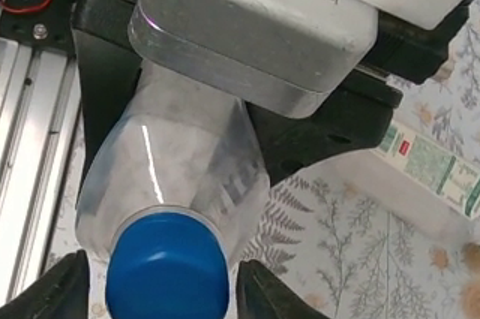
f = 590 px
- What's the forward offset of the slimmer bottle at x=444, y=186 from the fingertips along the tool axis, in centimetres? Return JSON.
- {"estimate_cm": 23.4}
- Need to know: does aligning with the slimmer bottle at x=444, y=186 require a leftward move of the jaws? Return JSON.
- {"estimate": false}
